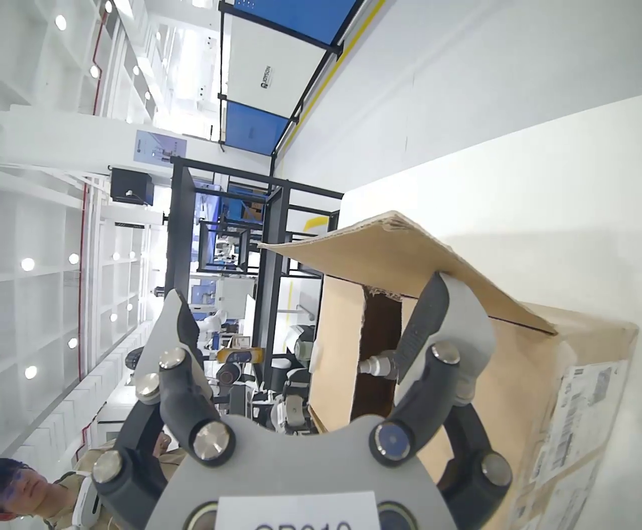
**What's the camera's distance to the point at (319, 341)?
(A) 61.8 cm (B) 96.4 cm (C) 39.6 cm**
C

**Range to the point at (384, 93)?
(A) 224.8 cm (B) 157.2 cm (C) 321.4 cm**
B

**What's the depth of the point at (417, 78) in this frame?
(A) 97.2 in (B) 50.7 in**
B

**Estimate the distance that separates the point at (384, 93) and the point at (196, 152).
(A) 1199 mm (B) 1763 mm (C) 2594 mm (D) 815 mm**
C

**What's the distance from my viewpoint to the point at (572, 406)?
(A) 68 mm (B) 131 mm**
B

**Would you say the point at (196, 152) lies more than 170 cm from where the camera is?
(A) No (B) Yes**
B

